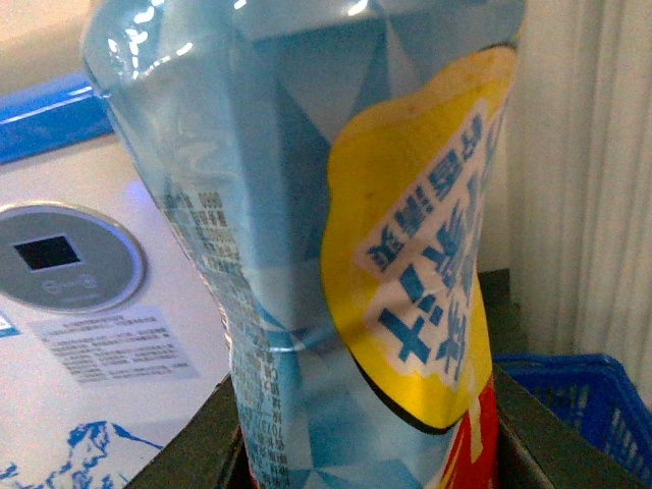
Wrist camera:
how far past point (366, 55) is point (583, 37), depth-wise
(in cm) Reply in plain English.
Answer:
Point (583, 37) is more remote from the camera than point (366, 55) by 37.0 centimeters.
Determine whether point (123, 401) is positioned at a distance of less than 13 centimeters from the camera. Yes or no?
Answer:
no
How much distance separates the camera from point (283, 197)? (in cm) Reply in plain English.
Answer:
The distance from the camera to point (283, 197) comes out to 5.3 centimeters.
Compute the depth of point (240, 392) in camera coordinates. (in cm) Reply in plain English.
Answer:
Measured from the camera, point (240, 392) is 6.6 centimeters away.
